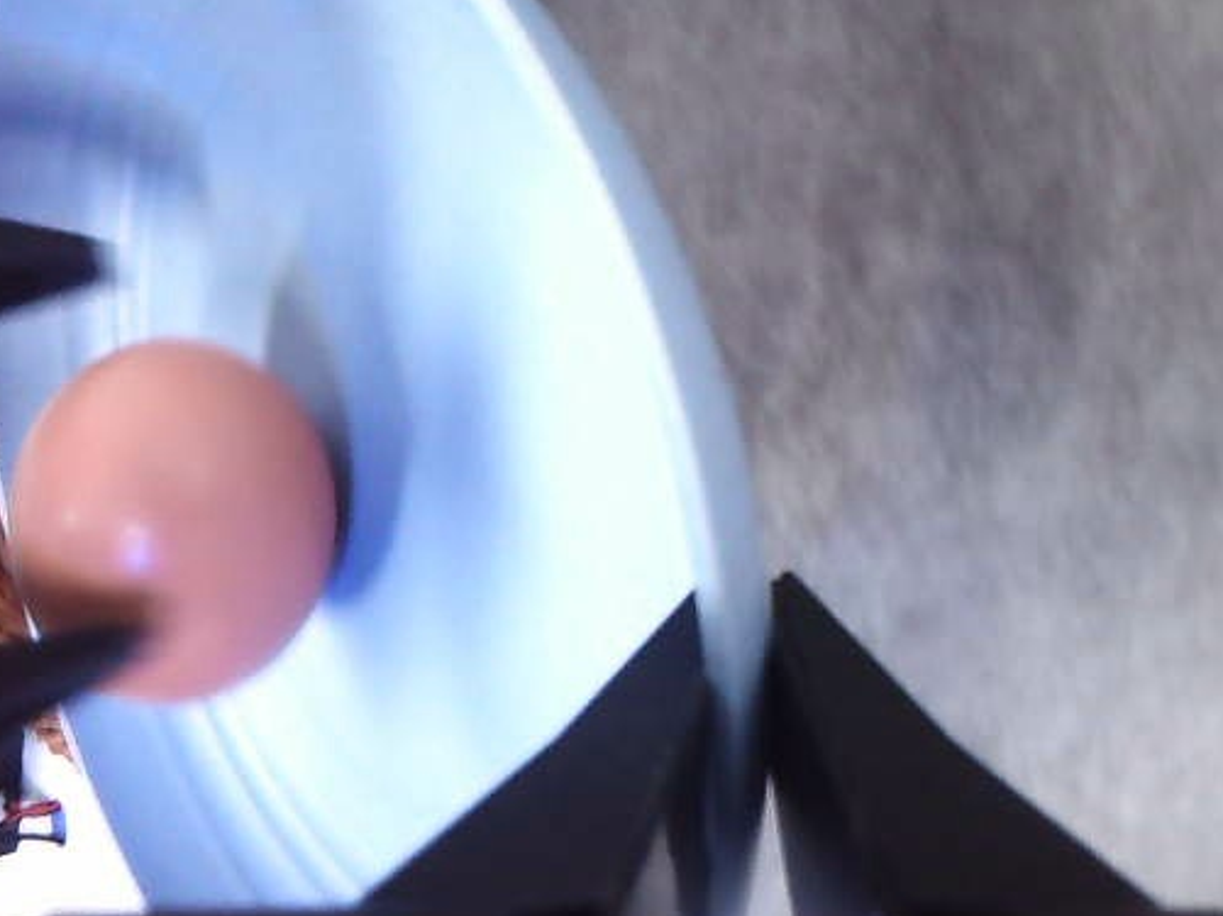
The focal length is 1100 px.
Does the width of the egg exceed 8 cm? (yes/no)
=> no
